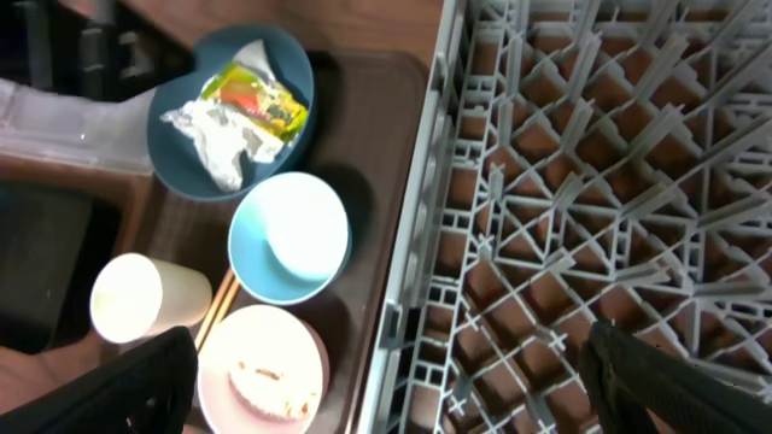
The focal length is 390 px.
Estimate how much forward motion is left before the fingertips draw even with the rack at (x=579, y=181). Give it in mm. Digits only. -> 179
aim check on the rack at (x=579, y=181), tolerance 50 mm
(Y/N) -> N
